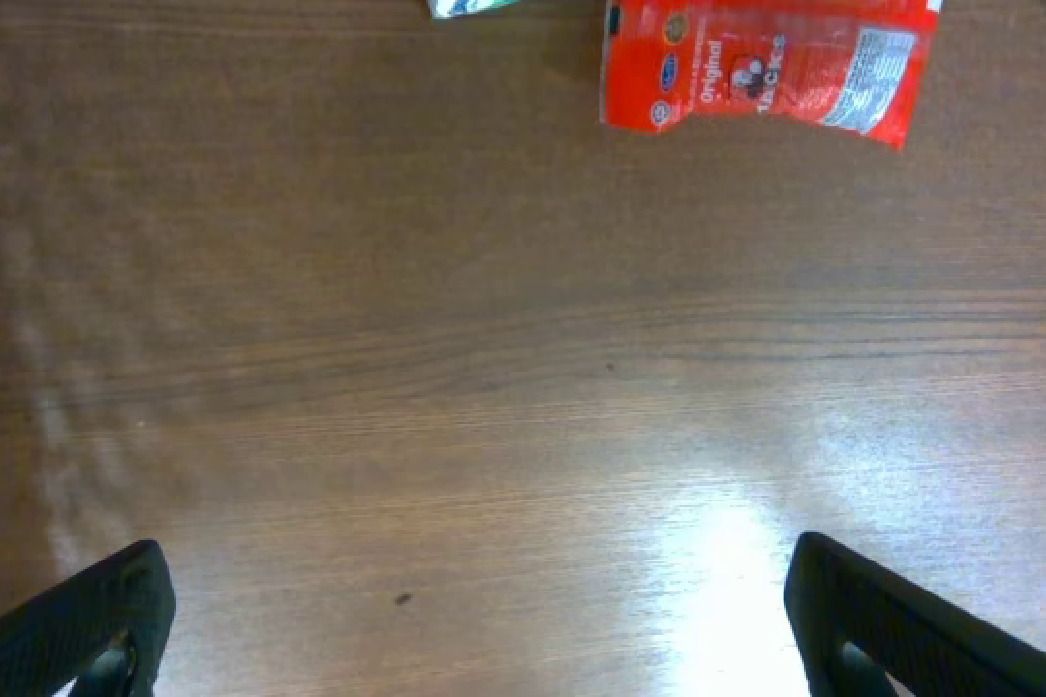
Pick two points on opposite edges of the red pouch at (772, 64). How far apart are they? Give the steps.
Real size ≈ 13.9 cm
Edge pixels: (604, 54), (921, 73)
Size in pixels = √((921 − 604)² + (73 − 54)²) = 318 px
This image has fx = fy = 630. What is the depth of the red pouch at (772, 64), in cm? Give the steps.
Distance = focal length × real size ÷ size in pixels = 630 × 13.9 ÷ 318 = 27.5 cm
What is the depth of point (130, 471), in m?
0.313
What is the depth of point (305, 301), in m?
0.304
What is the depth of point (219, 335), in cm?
30.3
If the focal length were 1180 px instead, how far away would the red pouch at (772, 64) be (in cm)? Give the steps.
Distance = focal length × real size ÷ size in pixels = 1180 × 13.9 ÷ 318 = 51.6 cm
